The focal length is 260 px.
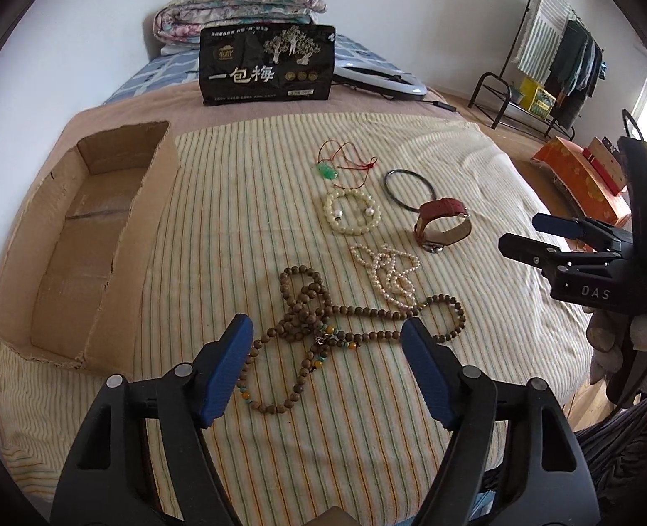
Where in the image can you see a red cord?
[330, 171]

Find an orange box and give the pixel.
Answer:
[580,178]

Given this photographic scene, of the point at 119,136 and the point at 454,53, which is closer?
the point at 119,136

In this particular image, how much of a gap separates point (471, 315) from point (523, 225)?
0.210 metres

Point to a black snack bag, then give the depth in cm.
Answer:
(266, 65), 33.1 cm

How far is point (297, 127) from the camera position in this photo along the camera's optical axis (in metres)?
0.327

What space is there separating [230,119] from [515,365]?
0.485 metres

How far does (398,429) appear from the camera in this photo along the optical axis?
0.154m

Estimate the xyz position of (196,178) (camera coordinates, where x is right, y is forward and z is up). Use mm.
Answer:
(-144, 253, 95)

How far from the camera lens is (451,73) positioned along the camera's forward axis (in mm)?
1421

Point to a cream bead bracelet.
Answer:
(352, 211)

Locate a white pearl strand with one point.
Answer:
(389,274)

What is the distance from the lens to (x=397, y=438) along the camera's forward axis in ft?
0.492

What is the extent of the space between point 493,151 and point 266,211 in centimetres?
45.6

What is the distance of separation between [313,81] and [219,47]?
18.1 centimetres

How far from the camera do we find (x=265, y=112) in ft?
1.152

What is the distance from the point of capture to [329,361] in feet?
0.581

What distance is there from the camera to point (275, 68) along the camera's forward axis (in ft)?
1.107

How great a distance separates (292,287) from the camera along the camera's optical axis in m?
0.203

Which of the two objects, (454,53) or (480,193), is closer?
(480,193)

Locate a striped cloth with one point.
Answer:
(249,223)

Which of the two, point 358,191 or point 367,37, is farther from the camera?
point 367,37

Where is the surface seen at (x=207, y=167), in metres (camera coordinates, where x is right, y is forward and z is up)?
(-0.136, 0.264, 0.110)
